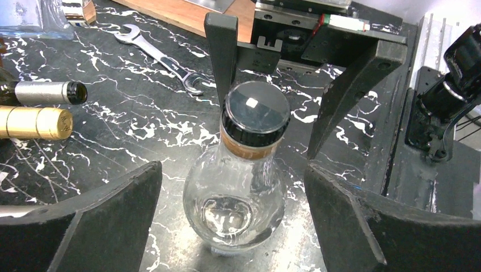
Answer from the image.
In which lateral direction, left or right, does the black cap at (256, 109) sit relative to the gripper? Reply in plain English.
In this image, the black cap at (256, 109) sits on the gripper's right.
